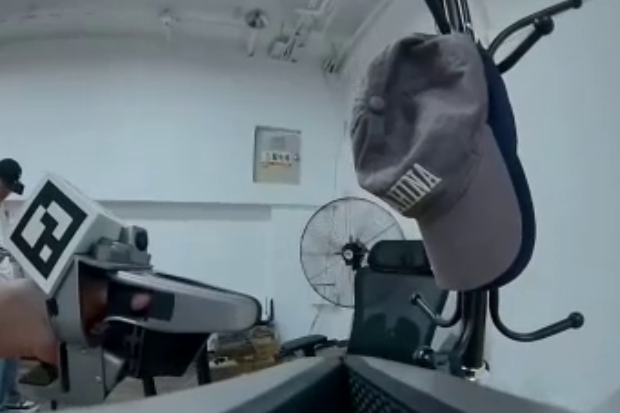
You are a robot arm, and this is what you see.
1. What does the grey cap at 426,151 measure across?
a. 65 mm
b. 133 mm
b.
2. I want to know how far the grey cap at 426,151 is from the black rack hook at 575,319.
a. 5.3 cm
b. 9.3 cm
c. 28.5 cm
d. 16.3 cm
c.
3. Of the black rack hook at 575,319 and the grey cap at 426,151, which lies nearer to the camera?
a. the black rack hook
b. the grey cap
b.
